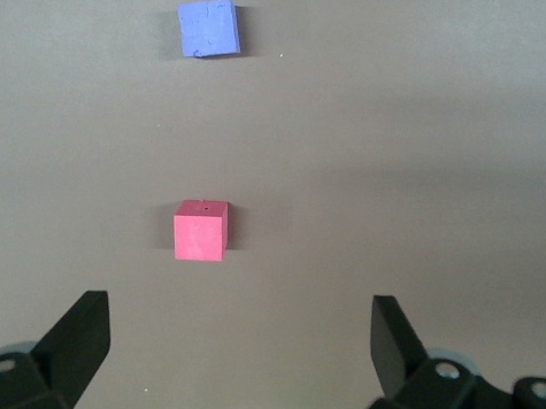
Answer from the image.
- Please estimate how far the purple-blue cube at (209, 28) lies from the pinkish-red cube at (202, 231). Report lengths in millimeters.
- 244 mm
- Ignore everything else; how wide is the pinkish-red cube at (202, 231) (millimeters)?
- 68 mm
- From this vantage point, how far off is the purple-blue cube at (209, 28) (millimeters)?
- 503 mm
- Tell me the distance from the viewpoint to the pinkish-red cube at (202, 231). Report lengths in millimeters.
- 553 mm
